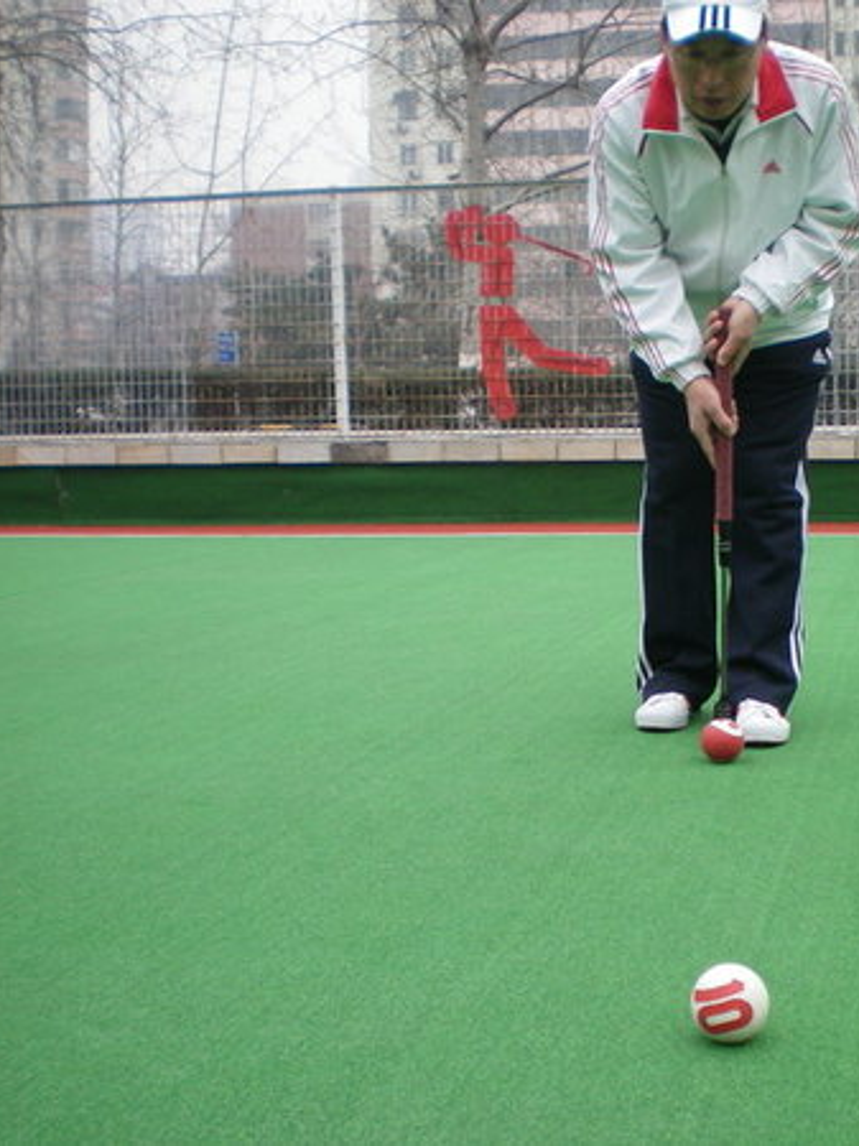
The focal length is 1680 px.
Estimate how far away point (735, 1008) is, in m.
1.592
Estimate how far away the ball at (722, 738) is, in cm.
293.0
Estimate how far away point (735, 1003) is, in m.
1.592
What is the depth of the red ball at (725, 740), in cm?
293.0
